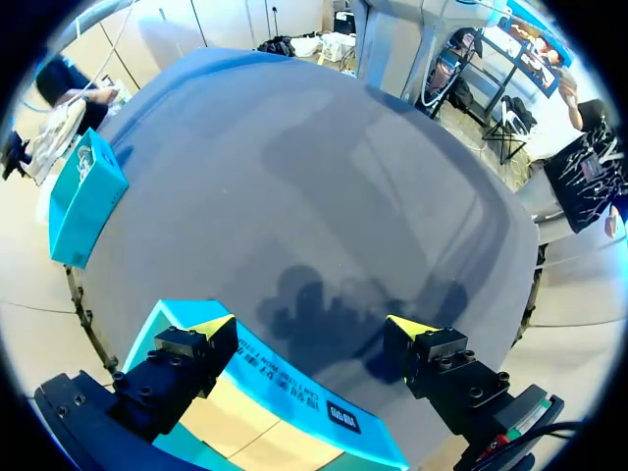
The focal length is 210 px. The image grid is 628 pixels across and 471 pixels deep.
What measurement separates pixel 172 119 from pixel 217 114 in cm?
17.4

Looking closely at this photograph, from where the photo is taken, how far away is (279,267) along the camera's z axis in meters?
0.324

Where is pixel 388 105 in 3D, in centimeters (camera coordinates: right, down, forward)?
(19.5, -34.5, 42.3)

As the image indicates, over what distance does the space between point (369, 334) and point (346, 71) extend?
4.746 feet

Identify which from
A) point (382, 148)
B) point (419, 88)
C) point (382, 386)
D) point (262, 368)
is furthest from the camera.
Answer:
point (419, 88)

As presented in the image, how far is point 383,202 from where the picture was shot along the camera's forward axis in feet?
1.155

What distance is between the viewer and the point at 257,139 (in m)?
0.392

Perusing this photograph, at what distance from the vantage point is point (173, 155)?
0.391 meters

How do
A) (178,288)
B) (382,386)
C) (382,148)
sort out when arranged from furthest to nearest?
(382,148) > (178,288) > (382,386)

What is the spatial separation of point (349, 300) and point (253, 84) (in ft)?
1.966

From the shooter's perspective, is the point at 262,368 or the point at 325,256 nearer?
the point at 262,368

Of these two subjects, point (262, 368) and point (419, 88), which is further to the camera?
point (419, 88)

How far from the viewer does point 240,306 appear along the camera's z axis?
1.008 feet

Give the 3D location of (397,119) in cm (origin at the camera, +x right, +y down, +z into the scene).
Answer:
(20.9, -29.4, 41.0)

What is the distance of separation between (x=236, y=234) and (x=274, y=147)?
189 millimetres

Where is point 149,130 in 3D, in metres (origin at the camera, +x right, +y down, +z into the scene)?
(-0.507, -0.345, 0.428)

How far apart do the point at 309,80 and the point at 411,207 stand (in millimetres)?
438

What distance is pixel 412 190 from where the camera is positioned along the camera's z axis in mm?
359

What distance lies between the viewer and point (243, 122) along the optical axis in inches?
16.07

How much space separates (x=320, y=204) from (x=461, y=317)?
0.342 metres

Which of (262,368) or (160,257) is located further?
(160,257)

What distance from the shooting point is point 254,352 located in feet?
0.781

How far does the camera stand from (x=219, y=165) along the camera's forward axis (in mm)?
377
